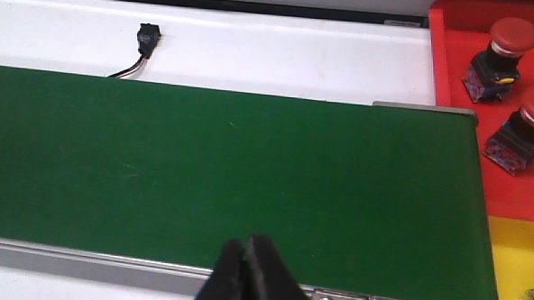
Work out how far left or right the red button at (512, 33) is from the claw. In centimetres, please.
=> Right: 21.7 cm.
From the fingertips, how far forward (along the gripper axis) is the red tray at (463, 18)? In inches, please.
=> 15.2 in.
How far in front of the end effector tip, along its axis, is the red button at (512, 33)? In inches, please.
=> 11.1 in.
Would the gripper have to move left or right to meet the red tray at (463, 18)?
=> Right.
